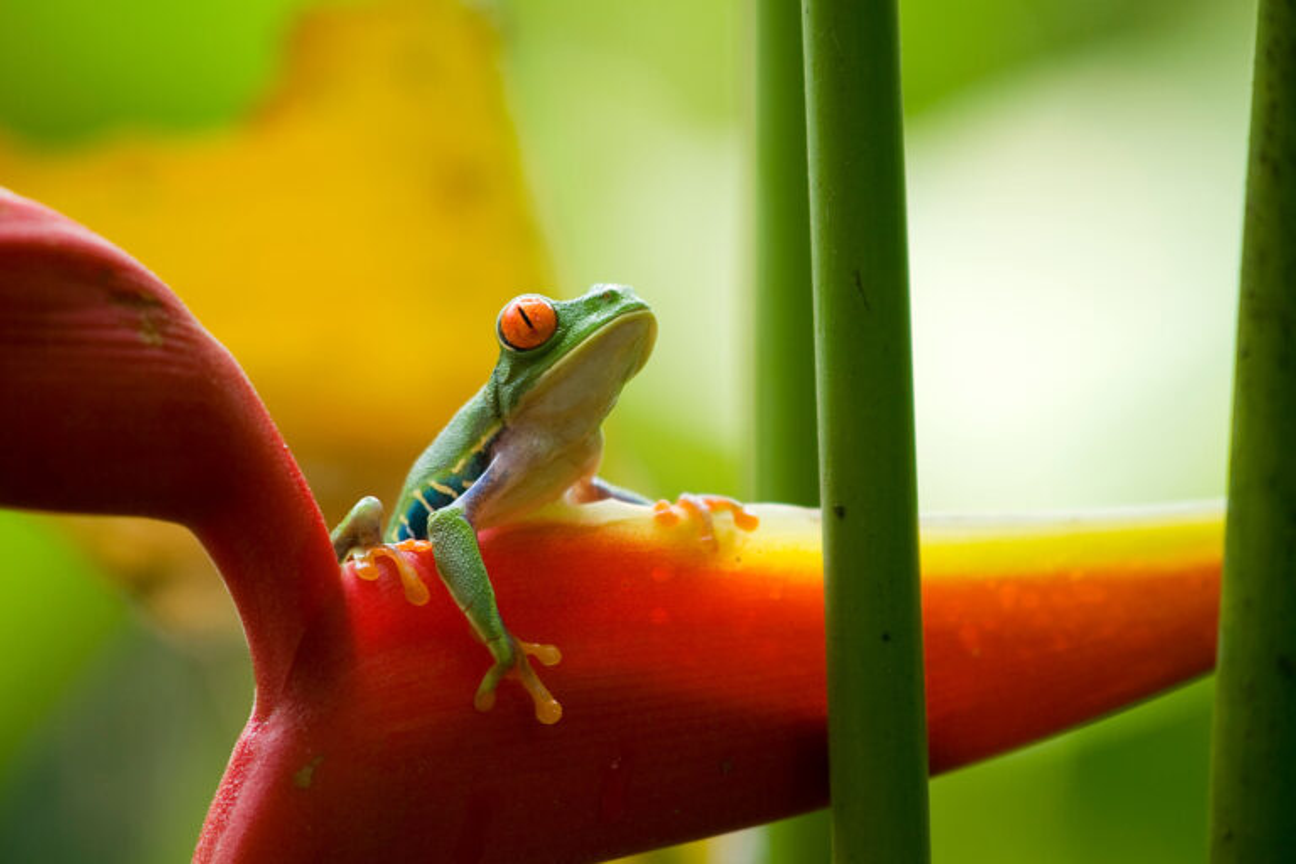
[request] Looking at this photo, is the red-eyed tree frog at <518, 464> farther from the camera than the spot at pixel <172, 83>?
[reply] nope
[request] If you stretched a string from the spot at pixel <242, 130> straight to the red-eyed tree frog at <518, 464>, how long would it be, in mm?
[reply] 104 mm
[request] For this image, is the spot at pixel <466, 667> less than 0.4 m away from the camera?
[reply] yep
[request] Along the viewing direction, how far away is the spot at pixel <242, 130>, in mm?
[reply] 302 mm
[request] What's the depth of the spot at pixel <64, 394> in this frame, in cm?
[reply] 14.5 cm
